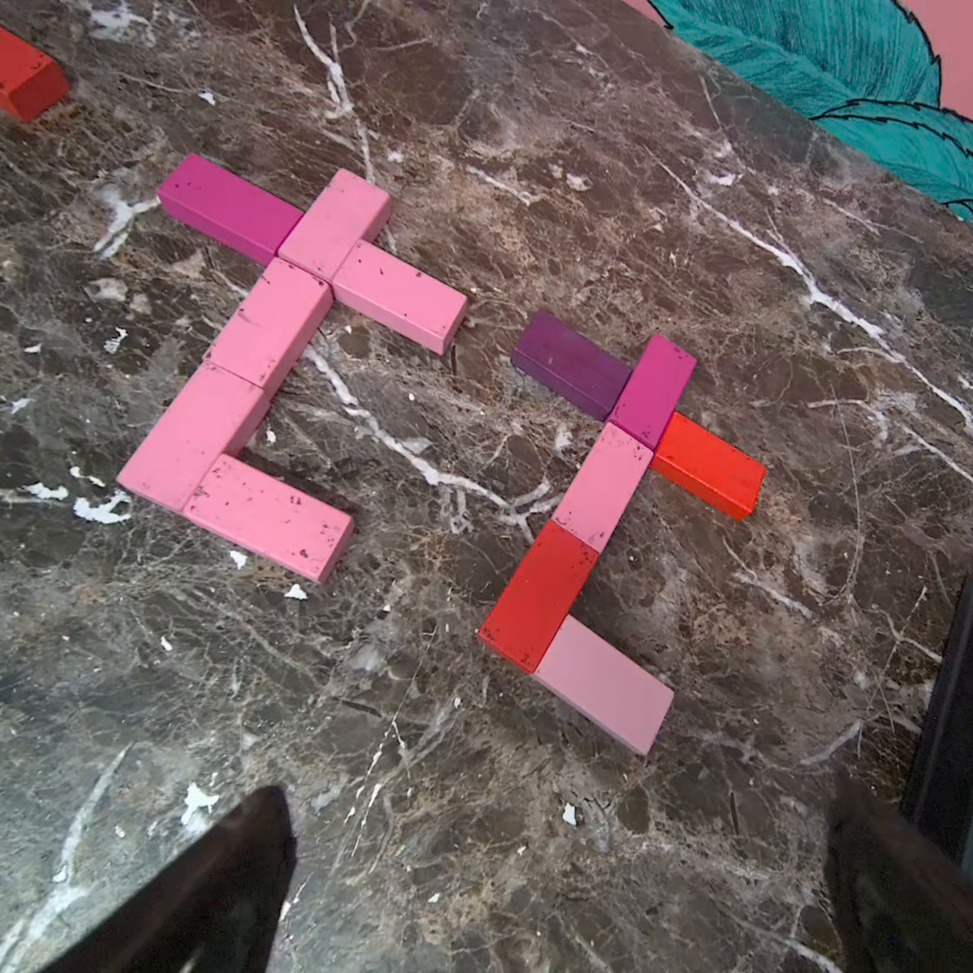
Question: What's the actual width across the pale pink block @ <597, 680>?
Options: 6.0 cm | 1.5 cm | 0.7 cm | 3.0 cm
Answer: 3.0 cm

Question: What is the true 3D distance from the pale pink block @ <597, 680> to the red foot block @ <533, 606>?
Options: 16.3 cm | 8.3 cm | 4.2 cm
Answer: 4.2 cm

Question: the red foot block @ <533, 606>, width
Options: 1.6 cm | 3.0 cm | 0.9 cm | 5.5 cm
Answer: 3.0 cm

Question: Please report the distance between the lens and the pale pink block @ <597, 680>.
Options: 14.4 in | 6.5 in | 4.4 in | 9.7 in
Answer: 9.7 in

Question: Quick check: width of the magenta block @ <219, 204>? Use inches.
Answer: 1.2 in.

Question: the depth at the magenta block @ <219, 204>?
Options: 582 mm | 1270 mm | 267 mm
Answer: 267 mm

